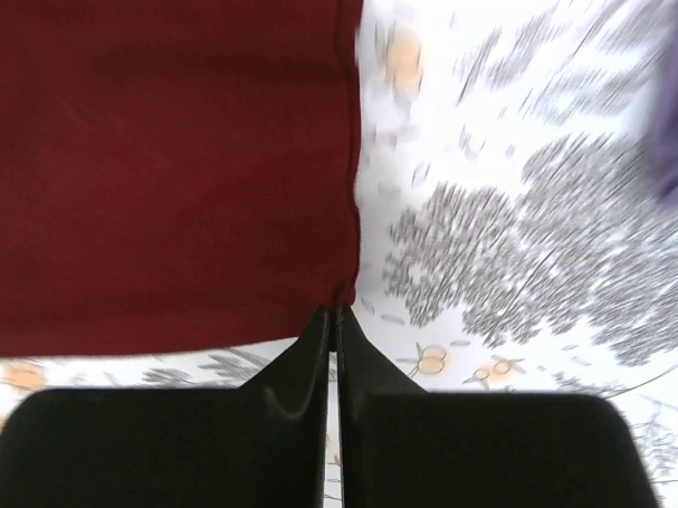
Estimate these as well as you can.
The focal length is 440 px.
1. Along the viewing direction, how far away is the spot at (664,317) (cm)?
I'd estimate 17.3 centimetres.
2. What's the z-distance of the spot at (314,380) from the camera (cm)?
Estimated at 8.4 centimetres.
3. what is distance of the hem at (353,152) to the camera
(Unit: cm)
Its depth is about 14.5 centimetres.
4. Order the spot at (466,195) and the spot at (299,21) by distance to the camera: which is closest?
Pretty sure it's the spot at (299,21).
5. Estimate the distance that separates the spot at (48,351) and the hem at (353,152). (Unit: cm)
Around 15.2 centimetres, point to point.
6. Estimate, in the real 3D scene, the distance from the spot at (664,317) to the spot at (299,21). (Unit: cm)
It's about 17.5 centimetres.
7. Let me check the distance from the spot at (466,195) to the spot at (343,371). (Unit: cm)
Straight line: 8.9 centimetres.
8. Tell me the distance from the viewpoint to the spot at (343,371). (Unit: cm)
Somewhere near 8.9 centimetres.
